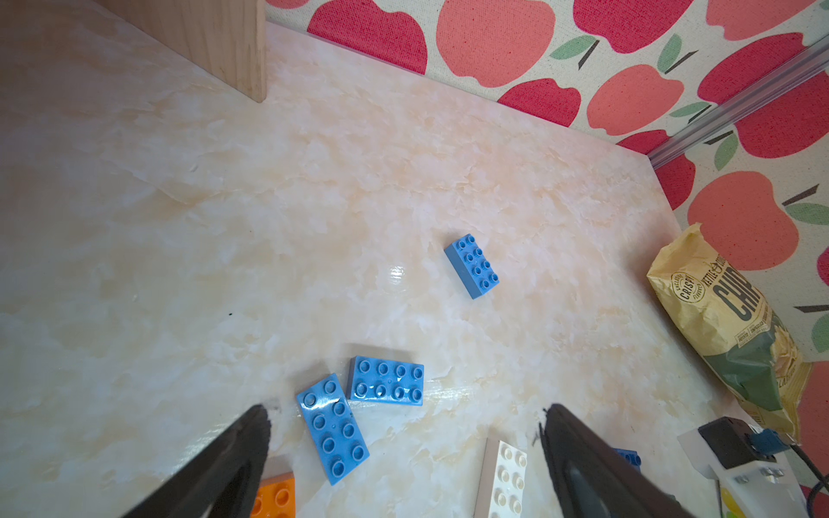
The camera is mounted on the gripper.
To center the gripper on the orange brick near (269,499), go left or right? Left.
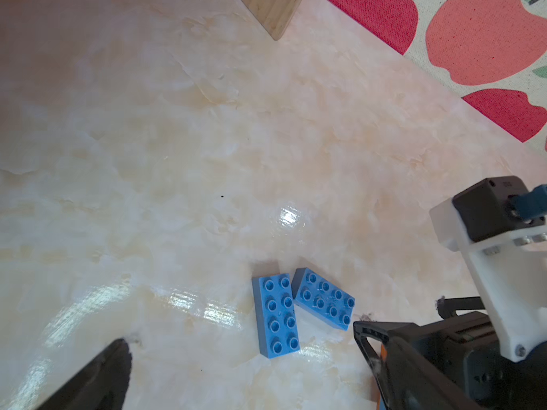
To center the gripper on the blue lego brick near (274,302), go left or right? Right.
